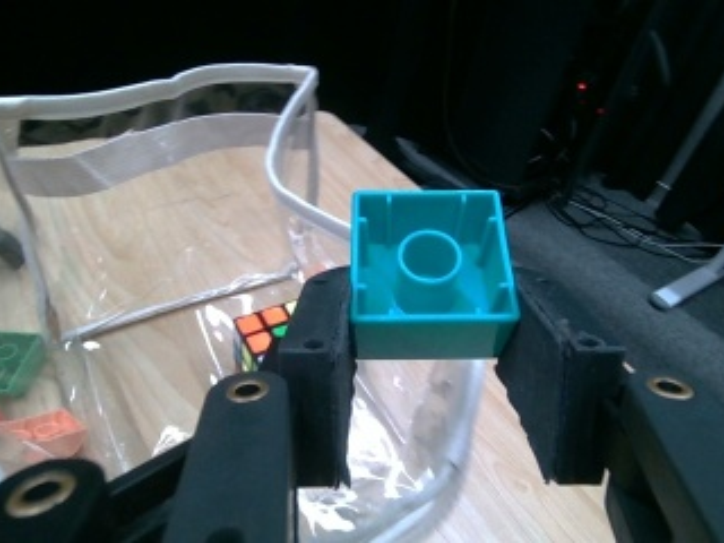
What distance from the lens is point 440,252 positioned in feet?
0.321

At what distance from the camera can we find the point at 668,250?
5.848 ft

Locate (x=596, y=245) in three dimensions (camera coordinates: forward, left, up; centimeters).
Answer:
(175.1, -85.5, 9.5)

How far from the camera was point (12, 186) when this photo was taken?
0.800 ft

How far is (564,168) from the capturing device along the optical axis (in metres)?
1.857

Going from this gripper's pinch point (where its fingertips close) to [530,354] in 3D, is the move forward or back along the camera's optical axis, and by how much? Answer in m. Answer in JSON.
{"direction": "back", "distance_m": 0.029}

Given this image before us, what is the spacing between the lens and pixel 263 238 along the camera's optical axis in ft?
1.622

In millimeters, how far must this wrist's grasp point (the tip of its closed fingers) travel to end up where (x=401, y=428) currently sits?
272

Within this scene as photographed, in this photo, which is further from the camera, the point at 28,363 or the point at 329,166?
the point at 329,166

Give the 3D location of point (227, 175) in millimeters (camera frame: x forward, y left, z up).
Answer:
(567, 152, 109)

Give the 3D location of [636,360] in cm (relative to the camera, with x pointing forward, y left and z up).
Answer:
(135.4, -78.1, -25.4)

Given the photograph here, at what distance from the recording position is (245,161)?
0.595 m

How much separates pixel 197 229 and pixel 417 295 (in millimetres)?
435

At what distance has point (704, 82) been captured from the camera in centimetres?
175.6

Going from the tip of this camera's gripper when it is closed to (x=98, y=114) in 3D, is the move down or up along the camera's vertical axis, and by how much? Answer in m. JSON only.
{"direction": "up", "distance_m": 0.087}

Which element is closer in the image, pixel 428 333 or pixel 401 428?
pixel 428 333

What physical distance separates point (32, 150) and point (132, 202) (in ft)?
0.885

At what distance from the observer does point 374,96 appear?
1.730m

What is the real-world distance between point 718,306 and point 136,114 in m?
1.881

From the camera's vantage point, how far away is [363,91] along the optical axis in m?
1.707

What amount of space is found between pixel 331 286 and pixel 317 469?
33 mm

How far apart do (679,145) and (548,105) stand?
765 mm

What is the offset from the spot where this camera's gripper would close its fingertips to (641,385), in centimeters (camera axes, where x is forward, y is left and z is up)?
(-4.7, -2.4, -0.7)

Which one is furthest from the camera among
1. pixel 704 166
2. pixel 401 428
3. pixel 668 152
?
pixel 668 152

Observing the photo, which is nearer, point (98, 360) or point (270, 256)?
point (98, 360)

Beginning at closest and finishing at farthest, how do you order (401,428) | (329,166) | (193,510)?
(193,510), (401,428), (329,166)

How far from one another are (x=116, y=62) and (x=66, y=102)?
95.5cm
